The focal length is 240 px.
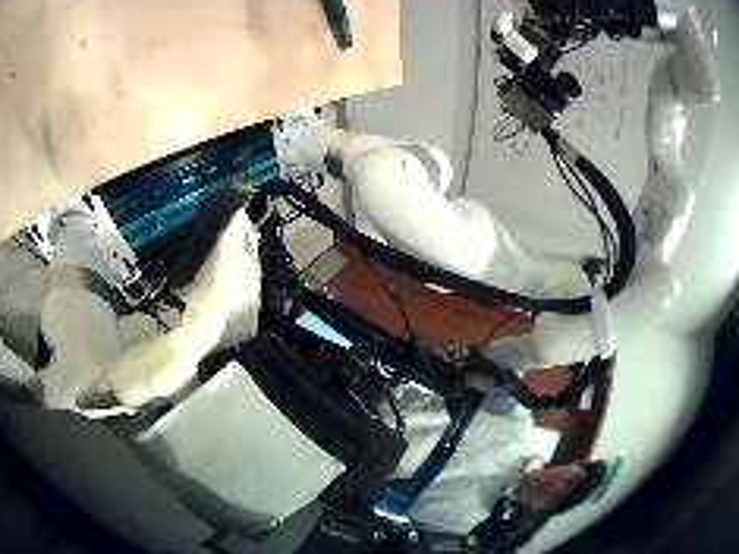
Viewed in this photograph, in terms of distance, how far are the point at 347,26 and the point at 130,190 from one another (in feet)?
1.64

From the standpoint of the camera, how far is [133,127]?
16.6 cm

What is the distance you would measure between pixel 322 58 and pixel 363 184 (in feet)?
1.02

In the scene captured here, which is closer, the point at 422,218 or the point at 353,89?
the point at 422,218

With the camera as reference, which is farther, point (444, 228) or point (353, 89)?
point (353, 89)

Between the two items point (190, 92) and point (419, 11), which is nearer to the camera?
point (190, 92)

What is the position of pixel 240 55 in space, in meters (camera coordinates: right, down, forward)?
(-0.191, -0.297, 0.205)

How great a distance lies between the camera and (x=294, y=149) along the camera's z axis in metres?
0.40

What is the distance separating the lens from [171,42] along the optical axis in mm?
127

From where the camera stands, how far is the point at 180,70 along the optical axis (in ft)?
0.54

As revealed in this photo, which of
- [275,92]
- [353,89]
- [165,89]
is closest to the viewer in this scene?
[165,89]

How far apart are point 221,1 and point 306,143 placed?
0.936 feet

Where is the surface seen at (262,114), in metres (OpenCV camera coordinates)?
(-0.177, -0.247, 0.297)

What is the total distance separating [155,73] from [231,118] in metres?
0.13

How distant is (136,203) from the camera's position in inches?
10.20

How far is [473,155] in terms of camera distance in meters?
0.99

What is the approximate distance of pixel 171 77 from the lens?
160 millimetres

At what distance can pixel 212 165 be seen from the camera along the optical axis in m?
0.33

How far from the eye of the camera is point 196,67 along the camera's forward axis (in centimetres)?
17.5

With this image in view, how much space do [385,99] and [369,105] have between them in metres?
0.11

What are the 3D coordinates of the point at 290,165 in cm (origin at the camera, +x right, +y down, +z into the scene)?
(-16.2, -21.7, 43.1)

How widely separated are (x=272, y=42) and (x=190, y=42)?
13.9 cm

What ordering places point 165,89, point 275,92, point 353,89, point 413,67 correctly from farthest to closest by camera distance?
point 413,67, point 353,89, point 275,92, point 165,89
